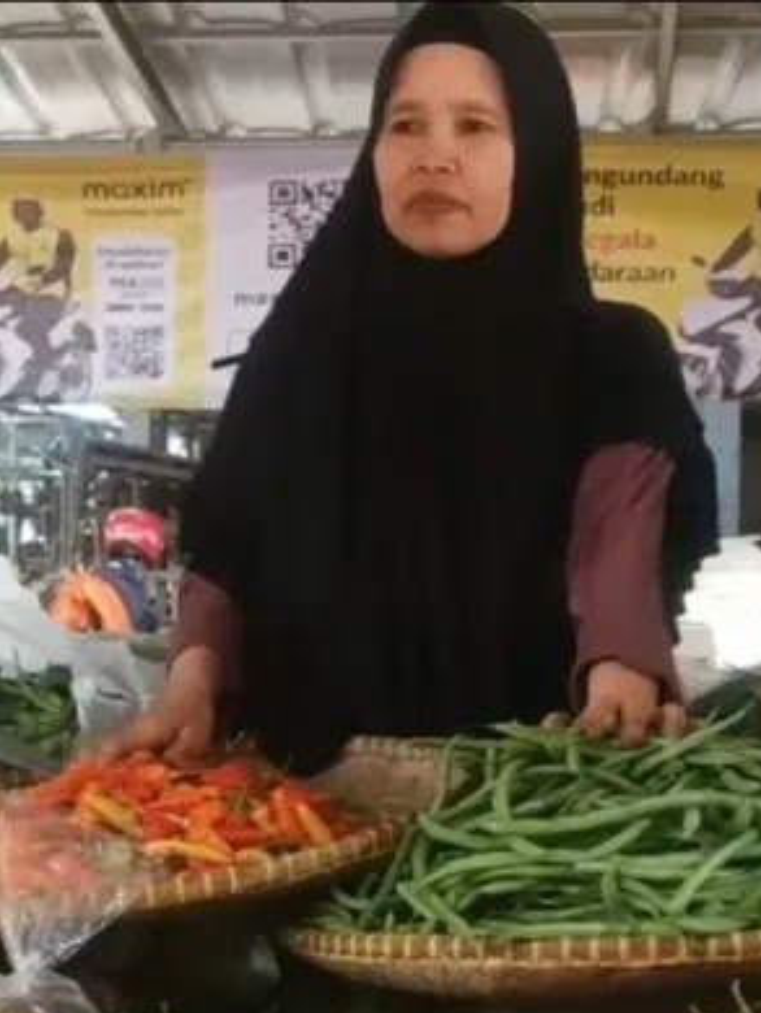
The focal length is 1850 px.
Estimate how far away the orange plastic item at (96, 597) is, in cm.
640.6
